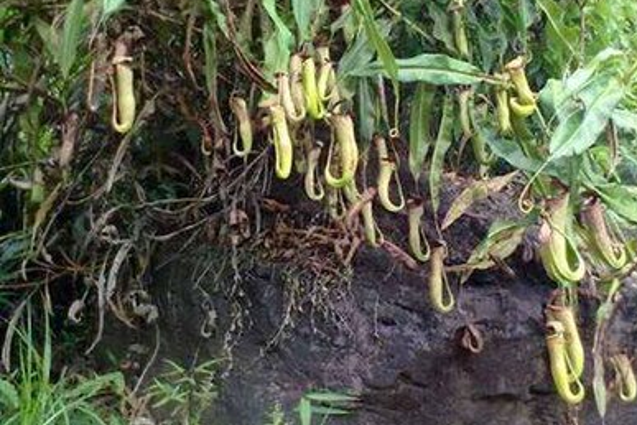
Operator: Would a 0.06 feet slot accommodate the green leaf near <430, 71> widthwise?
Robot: No
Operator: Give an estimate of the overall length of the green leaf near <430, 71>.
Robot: Approx. 0.6 feet
